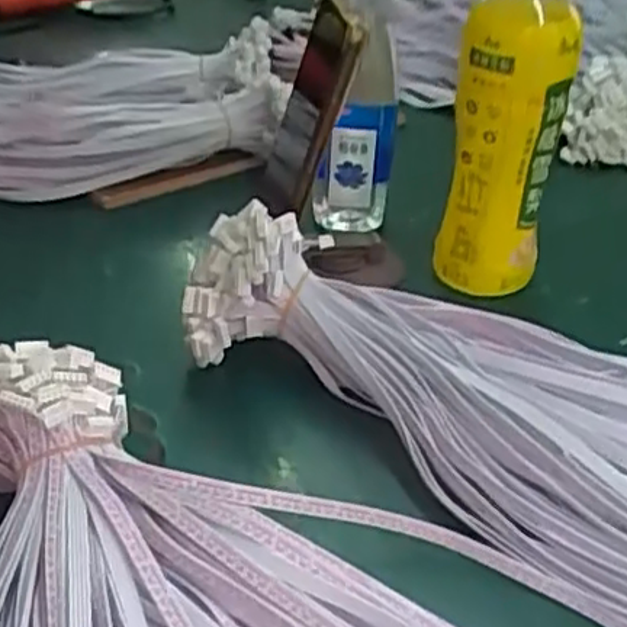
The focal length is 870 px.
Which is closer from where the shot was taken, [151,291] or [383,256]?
[383,256]

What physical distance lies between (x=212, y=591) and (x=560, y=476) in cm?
16.7

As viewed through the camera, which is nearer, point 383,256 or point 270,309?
point 270,309

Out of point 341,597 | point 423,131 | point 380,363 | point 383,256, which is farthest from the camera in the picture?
point 423,131

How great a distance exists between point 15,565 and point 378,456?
202mm

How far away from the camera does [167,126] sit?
2.235 feet

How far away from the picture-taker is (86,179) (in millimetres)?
672

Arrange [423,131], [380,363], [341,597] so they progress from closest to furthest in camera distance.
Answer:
[341,597], [380,363], [423,131]

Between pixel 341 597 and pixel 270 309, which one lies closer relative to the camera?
pixel 341 597

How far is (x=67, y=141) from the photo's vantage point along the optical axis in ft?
2.200

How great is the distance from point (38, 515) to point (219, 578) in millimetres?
79

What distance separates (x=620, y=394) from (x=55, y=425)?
27.1 cm

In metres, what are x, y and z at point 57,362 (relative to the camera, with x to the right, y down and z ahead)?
(-0.108, 0.021, 0.367)

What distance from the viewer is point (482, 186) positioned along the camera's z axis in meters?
0.519

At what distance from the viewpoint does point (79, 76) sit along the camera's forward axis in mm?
802

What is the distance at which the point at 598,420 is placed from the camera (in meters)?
0.415

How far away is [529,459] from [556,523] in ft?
0.116

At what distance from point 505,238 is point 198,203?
10.12 inches

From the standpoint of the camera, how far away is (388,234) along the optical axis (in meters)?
0.634

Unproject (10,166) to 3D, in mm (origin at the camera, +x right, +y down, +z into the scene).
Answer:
(-228, -110, 665)

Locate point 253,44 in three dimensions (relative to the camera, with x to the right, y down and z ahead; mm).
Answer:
(-52, -233, 774)

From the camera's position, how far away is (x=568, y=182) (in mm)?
720

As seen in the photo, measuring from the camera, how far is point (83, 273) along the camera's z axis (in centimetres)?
70.6
